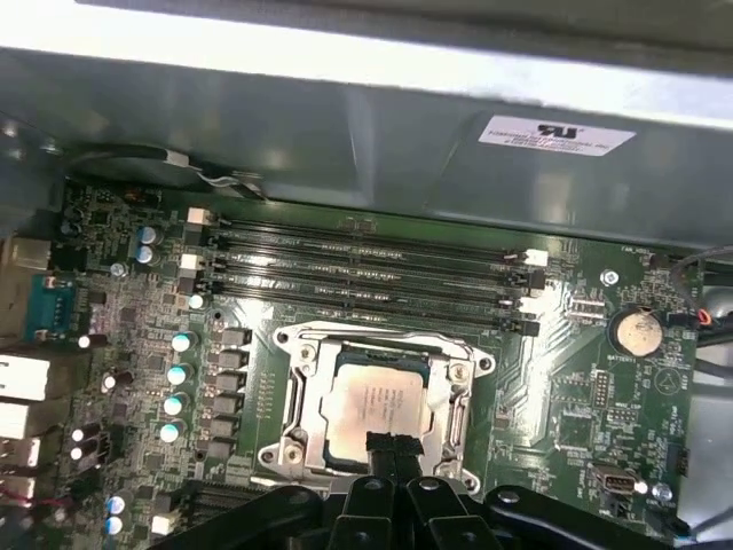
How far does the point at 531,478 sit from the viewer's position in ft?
0.688

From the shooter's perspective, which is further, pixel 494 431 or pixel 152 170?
pixel 494 431

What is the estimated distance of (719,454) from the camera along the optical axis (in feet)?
0.729

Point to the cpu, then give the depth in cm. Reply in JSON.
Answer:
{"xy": [372, 407], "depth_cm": 20.4}

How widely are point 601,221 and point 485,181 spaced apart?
0.065 metres

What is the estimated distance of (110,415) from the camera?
0.706 ft

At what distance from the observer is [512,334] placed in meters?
0.212

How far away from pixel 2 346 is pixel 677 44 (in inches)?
9.67

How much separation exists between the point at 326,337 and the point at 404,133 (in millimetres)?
120

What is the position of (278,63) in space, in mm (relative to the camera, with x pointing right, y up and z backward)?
(-12, 31, -64)

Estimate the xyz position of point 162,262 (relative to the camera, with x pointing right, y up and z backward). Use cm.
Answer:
(-9.8, 0.9, -21.7)

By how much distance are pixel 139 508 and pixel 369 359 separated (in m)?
0.132

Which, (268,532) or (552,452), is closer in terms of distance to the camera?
(268,532)

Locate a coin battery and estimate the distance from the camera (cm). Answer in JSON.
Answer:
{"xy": [632, 332], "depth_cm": 20.4}

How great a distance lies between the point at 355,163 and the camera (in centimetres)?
14.8

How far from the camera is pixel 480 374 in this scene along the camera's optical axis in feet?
0.690

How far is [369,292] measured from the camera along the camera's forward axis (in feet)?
0.696

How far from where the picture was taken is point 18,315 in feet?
0.657
